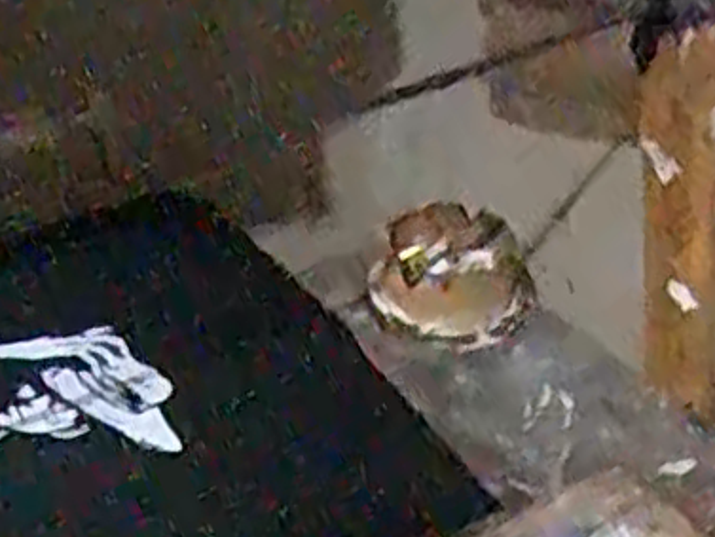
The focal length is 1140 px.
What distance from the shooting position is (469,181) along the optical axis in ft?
2.51

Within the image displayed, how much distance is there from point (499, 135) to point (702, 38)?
200 millimetres

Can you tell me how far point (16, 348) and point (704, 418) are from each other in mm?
400

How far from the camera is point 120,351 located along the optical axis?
68.1 centimetres

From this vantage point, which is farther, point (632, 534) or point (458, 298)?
point (458, 298)

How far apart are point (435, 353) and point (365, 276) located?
0.08 metres

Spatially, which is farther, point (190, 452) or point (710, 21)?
point (190, 452)

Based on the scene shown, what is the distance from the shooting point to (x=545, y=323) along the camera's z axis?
0.70 m

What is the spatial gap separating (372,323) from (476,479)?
13.1 centimetres

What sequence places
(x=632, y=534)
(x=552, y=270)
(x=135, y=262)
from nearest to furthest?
(x=632, y=534), (x=135, y=262), (x=552, y=270)

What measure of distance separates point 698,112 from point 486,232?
18.1 cm

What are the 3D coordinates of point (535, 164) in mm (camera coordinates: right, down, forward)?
(117, -68, 753)

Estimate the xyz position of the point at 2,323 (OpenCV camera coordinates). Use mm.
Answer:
(-210, 33, 669)

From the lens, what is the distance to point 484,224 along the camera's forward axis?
0.73 metres

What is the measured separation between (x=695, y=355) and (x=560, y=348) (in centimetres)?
8.0

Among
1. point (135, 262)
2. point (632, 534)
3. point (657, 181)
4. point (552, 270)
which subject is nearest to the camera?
point (632, 534)

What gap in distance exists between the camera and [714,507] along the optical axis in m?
0.58

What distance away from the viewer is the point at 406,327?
68.4 centimetres

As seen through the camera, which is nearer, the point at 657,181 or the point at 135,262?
the point at 657,181

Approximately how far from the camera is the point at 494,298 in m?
0.70

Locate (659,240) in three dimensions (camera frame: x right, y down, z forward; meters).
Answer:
(0.163, -0.015, 0.620)

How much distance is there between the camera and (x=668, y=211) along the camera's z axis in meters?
0.61

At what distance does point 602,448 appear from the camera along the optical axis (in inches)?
24.68
